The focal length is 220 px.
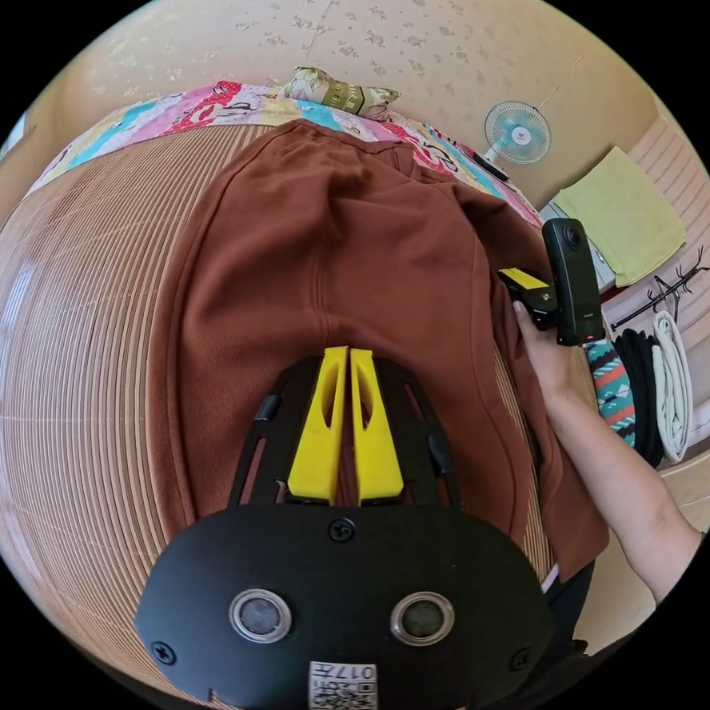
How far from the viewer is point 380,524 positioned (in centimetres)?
4.7

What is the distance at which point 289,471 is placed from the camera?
0.212ft

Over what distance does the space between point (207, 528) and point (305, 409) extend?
0.055 m

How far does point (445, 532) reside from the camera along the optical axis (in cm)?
4.4

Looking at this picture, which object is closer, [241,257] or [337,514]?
[337,514]

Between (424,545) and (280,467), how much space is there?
0.159ft

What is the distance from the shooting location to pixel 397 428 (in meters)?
0.081

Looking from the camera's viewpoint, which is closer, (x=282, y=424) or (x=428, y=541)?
(x=428, y=541)

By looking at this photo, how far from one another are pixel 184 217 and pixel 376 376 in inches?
8.65

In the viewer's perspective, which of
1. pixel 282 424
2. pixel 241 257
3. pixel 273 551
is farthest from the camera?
pixel 241 257

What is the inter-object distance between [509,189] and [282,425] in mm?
1312

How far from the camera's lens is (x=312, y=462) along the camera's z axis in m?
0.068

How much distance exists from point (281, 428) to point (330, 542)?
0.149ft

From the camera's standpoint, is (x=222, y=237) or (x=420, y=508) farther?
(x=222, y=237)

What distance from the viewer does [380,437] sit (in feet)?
0.251

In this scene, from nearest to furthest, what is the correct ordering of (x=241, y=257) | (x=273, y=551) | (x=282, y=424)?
(x=273, y=551)
(x=282, y=424)
(x=241, y=257)

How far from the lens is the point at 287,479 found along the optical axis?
6.3 cm

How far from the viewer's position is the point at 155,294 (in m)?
0.119

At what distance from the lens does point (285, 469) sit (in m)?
0.065

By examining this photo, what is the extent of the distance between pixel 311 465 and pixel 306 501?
0.47 inches

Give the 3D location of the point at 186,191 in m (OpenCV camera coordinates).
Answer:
(-0.177, -0.172, 0.158)

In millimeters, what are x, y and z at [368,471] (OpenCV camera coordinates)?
(4, 37, 66)

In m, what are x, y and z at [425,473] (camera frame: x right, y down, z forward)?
(0.023, 0.038, 0.065)
